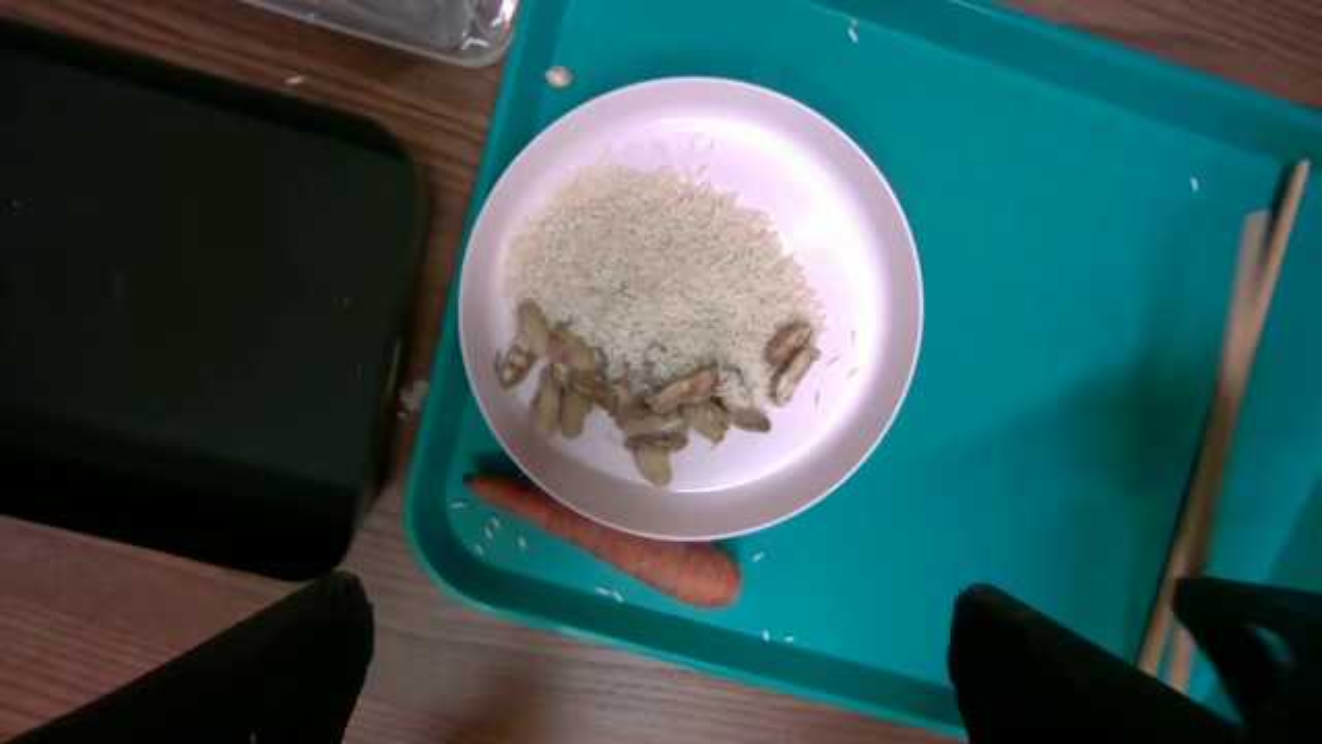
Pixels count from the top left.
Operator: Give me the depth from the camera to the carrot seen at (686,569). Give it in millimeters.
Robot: 291 millimeters from the camera.
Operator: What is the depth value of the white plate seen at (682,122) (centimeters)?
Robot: About 26.7 centimeters.
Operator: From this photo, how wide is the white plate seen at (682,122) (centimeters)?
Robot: My estimate is 19.0 centimeters.
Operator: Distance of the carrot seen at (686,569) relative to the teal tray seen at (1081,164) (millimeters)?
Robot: Looks like 239 millimeters.
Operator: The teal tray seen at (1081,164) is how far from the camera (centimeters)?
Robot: 27.8 centimeters or so.
